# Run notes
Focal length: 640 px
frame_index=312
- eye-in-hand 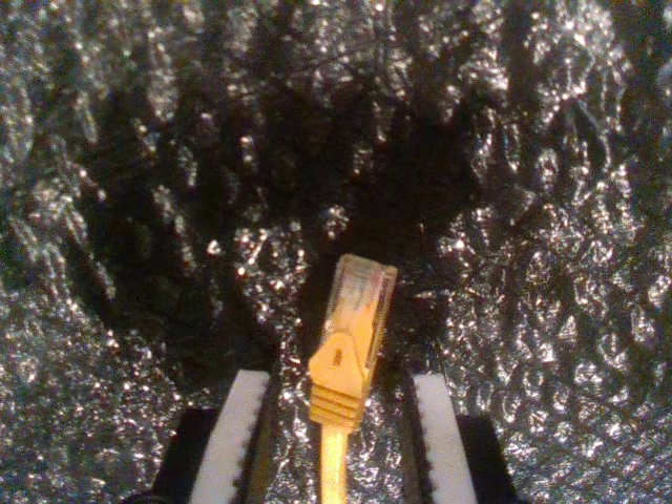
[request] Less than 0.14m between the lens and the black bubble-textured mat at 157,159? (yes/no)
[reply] Yes
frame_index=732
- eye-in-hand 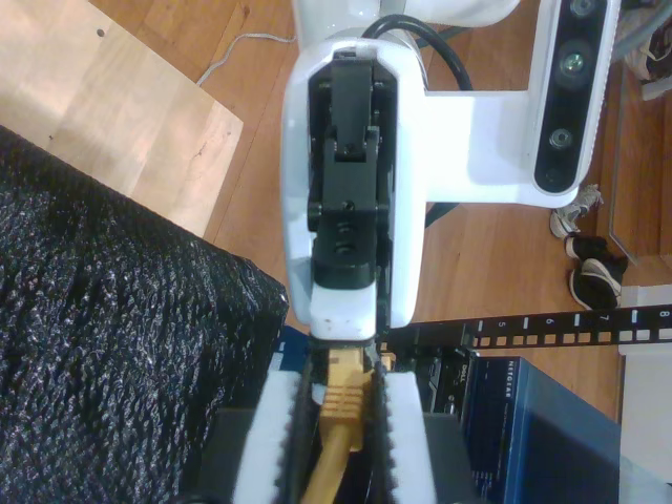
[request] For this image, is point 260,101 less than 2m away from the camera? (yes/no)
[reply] Yes
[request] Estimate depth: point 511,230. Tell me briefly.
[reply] 2.463m.
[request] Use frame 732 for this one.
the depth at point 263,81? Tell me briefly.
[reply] Looks like 1.696m.
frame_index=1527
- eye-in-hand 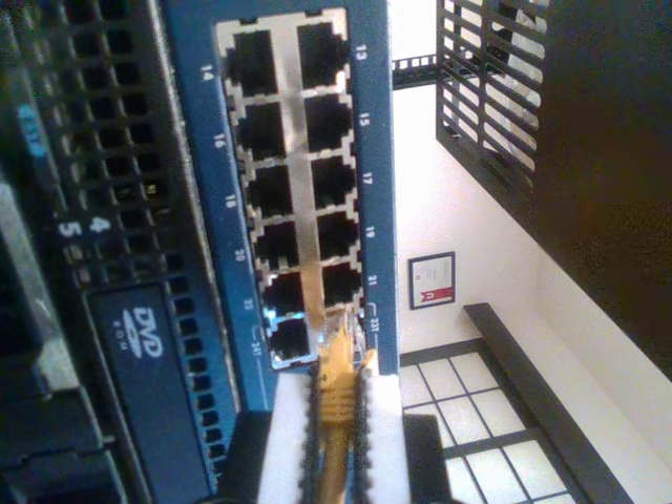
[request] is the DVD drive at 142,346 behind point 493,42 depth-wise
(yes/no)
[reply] No
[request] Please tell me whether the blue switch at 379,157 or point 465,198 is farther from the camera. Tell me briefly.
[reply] point 465,198
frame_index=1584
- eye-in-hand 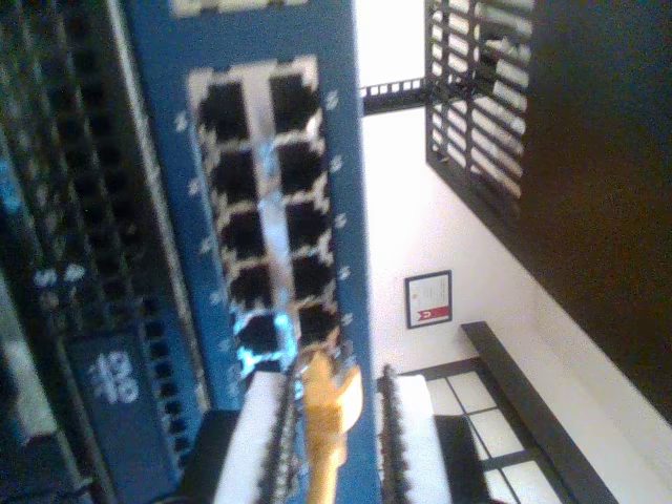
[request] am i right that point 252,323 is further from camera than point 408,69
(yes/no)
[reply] No
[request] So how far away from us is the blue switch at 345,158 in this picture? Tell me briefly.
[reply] Somewhere near 0.139m.
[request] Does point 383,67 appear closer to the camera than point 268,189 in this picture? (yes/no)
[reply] No
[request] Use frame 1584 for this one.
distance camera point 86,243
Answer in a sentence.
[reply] It's about 0.123m away.
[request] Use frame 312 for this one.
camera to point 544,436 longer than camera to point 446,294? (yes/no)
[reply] Yes
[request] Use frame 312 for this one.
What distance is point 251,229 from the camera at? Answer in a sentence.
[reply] That's 0.123m.
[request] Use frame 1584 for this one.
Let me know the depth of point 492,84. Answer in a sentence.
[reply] I'd say 0.427m.
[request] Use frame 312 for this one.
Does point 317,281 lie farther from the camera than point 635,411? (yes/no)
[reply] No
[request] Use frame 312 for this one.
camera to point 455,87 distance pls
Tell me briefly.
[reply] Close to 0.115m.
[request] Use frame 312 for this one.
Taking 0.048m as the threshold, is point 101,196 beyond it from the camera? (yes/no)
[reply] Yes
